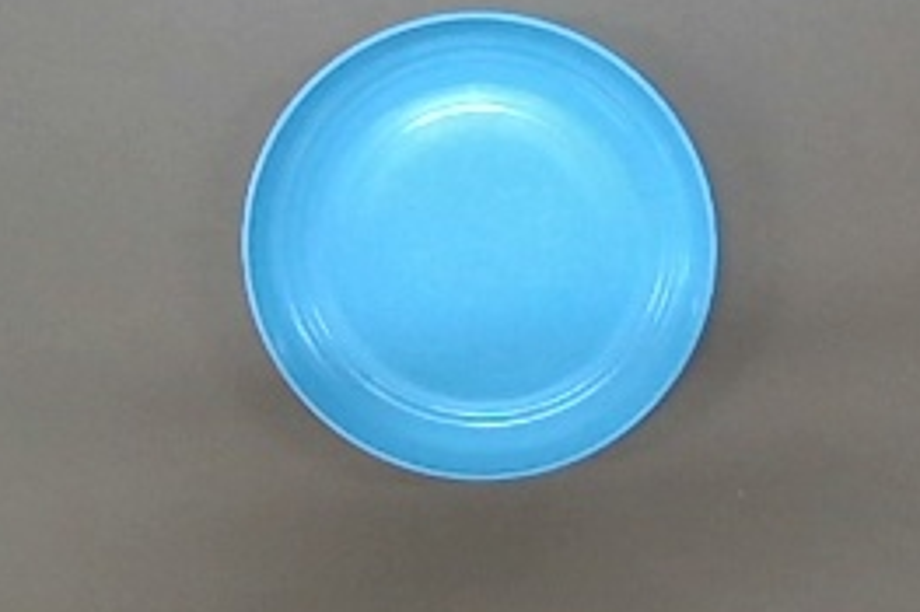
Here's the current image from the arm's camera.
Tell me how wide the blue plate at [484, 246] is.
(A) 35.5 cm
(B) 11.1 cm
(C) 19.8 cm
(C)

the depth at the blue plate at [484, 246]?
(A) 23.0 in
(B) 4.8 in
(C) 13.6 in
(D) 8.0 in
(A)

